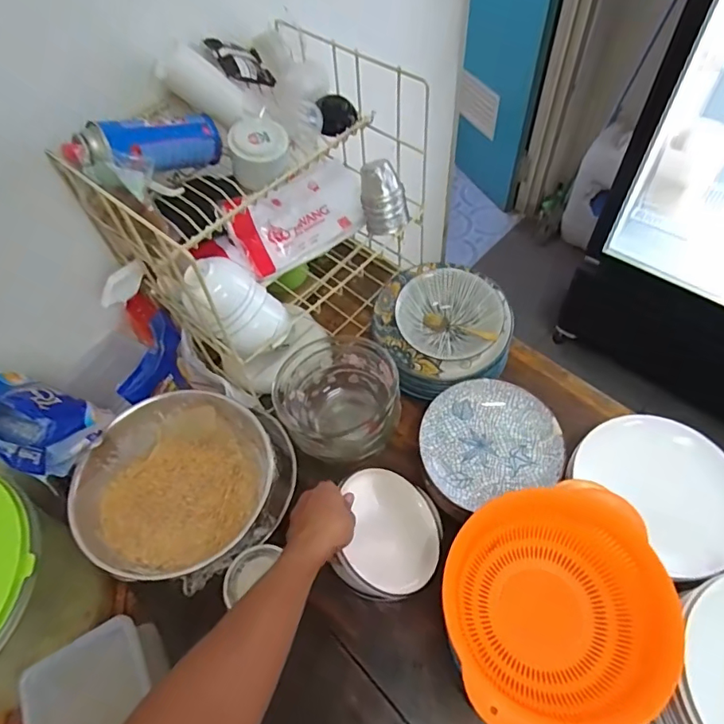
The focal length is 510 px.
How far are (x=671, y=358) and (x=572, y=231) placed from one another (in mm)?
657

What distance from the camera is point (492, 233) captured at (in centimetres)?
209.0

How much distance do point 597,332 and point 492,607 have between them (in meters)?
1.214

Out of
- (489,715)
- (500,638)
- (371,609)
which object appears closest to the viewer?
(489,715)

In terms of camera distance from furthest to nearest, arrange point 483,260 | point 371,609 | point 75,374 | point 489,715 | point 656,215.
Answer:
point 483,260 → point 656,215 → point 75,374 → point 371,609 → point 489,715

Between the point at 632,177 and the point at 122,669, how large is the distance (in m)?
1.402

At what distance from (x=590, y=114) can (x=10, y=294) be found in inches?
75.54

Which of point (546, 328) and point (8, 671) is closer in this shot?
point (8, 671)

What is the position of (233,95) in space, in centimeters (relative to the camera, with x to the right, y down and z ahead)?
(-17.7, -36.7, 70.0)

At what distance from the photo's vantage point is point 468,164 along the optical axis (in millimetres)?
2145

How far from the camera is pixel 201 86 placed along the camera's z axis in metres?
0.674

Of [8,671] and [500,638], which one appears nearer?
[500,638]

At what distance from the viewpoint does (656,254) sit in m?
1.397

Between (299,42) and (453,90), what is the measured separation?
51.8 centimetres

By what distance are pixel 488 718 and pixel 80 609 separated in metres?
0.599

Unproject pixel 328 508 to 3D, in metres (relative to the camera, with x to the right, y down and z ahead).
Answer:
(-0.038, 0.164, 0.567)

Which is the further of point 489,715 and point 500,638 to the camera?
point 500,638

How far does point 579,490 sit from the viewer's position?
569mm

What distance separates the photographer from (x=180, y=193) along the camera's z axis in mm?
694

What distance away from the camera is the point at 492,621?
23.72 inches

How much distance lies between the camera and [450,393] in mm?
765

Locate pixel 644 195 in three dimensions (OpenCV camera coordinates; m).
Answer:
(0.749, -0.441, 1.343)

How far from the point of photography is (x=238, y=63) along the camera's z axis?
0.710 m
